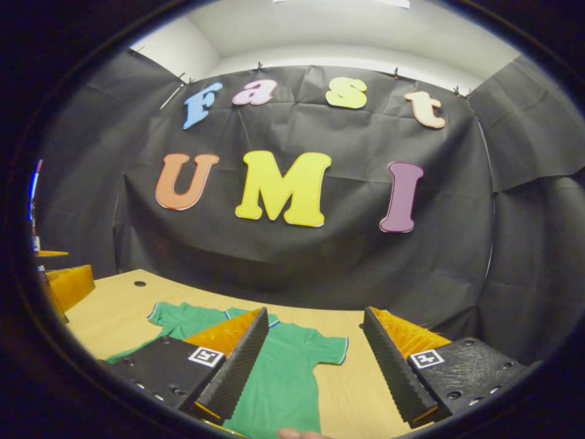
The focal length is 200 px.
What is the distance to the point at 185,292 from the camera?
2.120 ft

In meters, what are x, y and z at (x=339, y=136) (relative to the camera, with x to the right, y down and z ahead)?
(0.183, -0.392, 0.721)

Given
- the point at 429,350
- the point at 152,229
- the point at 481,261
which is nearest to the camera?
the point at 429,350

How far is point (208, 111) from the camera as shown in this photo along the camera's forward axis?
33.04 inches

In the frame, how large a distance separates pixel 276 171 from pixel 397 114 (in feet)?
2.080

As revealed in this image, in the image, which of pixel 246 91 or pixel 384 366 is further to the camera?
pixel 246 91

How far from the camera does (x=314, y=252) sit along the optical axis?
2.300 ft

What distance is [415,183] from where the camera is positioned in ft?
2.076

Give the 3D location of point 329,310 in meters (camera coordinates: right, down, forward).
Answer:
(0.131, 0.394, 0.660)

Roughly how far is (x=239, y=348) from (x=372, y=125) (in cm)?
90.5

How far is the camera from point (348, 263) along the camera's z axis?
0.691m

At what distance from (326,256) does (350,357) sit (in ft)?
1.360

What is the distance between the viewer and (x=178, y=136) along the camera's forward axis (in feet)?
2.722

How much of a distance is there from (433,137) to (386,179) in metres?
0.361

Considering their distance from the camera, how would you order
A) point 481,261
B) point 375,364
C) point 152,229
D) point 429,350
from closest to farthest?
point 429,350 → point 375,364 → point 481,261 → point 152,229

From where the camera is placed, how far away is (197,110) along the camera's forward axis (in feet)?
2.808

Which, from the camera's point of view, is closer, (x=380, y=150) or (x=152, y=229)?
(x=380, y=150)

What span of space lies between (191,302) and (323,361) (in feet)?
1.639

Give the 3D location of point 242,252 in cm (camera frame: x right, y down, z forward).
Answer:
(-19.7, 14.1, 73.1)

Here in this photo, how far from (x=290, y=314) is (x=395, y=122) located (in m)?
0.998

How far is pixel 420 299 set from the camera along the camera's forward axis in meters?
0.592

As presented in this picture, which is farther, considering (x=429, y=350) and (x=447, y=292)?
(x=447, y=292)

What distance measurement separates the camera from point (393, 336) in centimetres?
8.5
